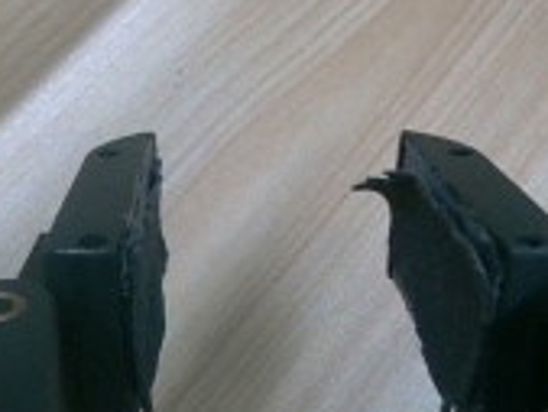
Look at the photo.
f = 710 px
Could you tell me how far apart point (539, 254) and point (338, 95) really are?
approx. 8.5 cm

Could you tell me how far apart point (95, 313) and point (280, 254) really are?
approx. 6.7 cm

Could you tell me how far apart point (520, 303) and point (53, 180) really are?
approx. 9.4 cm

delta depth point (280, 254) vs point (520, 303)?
approx. 6.3 cm

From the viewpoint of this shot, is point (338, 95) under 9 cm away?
nope

